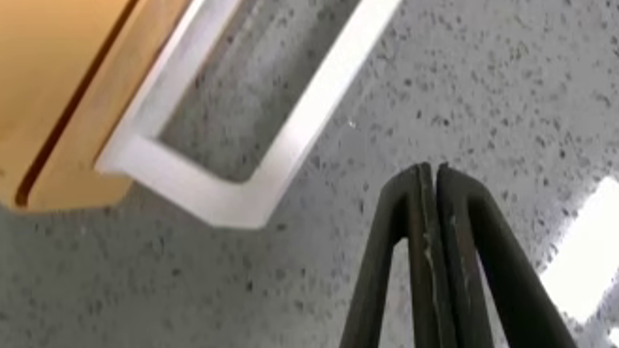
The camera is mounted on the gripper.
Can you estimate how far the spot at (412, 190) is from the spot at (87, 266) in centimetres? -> 19.7cm
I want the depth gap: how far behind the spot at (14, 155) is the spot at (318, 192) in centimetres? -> 6.9cm
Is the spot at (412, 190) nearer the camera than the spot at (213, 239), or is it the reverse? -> the spot at (412, 190)
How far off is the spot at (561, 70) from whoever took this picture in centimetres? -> 24.8cm
